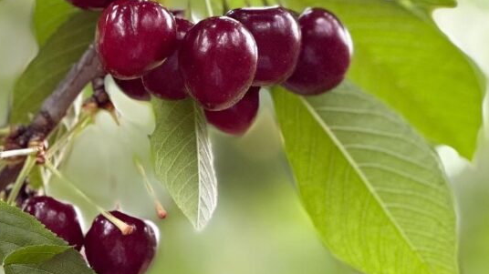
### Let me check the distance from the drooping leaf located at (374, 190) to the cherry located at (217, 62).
10.3 centimeters.

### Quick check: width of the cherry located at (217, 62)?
2.3 centimeters.

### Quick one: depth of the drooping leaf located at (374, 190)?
47.3 centimeters.

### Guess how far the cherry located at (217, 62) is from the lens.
39.1 centimeters.

